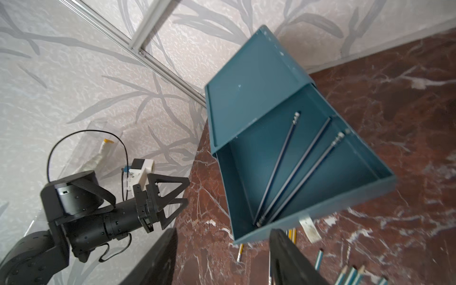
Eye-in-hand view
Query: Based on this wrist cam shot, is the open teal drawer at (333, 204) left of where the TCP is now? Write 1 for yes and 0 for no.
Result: 0
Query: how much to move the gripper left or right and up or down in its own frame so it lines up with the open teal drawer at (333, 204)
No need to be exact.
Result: 11 centimetres to the right, 4 centimetres down
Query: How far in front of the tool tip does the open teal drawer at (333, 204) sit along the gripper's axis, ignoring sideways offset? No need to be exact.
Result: 6 centimetres
